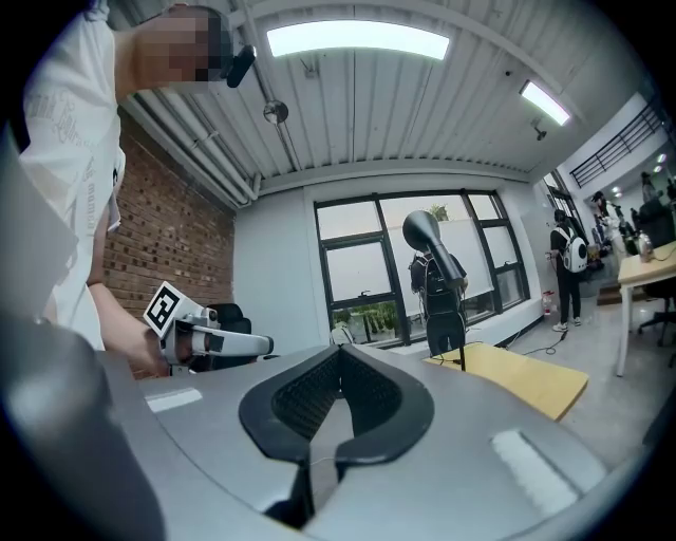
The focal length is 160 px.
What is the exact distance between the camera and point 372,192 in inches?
89.97

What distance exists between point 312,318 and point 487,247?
280.3 centimetres

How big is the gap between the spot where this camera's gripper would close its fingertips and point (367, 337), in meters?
2.052

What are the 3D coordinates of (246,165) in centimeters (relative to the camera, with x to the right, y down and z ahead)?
(-119.0, -129.8, 164.5)

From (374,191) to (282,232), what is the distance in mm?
1477

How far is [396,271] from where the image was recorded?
2.007 m

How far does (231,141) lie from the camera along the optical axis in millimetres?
1261

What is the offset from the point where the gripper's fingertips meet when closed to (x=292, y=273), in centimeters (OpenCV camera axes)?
(-56.6, 0.9, 172.5)

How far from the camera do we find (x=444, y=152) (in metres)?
1.805

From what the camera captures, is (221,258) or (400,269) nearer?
(221,258)

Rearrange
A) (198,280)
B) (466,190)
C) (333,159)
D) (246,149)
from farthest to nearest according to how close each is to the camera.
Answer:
(466,190) → (333,159) → (246,149) → (198,280)

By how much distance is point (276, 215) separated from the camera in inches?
78.84

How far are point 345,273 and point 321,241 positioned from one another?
545mm

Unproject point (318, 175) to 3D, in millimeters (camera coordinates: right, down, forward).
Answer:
(-293, -1211, 1923)

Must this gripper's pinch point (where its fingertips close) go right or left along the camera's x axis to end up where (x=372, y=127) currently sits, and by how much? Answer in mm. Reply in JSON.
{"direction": "right", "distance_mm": 363}

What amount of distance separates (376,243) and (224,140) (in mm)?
2242

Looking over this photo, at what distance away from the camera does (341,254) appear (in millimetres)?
2149

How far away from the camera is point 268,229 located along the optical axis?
196.0cm

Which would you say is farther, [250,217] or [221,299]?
[250,217]

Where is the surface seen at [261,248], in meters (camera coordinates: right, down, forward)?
(-1.011, -0.243, 1.908)

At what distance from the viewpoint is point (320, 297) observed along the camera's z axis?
1772 mm

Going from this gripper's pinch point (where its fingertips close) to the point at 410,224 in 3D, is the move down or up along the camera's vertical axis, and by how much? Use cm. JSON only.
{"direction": "up", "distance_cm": 20.5}

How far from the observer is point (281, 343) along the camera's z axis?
1664 mm

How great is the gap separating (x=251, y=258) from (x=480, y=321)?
10.807 feet

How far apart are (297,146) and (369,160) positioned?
0.977 m

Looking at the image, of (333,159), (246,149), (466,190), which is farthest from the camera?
(466,190)

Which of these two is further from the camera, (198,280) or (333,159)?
(333,159)
